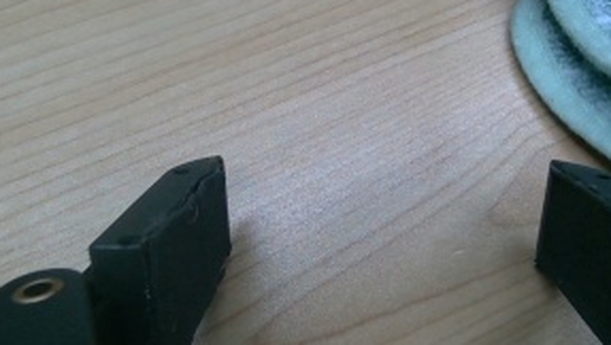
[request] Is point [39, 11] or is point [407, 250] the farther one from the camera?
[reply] I'd go with point [39, 11].
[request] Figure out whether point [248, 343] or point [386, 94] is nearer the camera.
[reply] Looks like point [248, 343].
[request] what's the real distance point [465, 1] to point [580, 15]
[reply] Roughly 3.4 centimeters.
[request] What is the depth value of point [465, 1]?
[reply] Around 13.9 centimeters.
